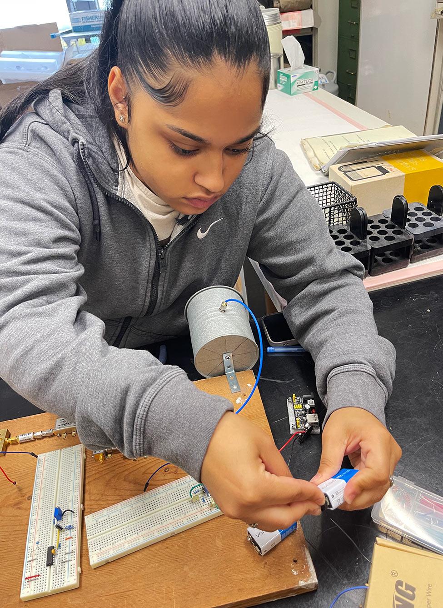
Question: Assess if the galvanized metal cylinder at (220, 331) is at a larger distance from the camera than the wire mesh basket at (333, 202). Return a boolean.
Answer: False

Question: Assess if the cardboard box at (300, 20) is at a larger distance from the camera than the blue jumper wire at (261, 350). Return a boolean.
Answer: True

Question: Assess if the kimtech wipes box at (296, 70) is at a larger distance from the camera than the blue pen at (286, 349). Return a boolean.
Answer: True

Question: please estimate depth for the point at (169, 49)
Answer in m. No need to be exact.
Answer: 0.67 m.

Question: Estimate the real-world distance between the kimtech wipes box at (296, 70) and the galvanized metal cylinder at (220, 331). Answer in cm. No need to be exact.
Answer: 133 cm.

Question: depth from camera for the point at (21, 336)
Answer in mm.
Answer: 671 mm.

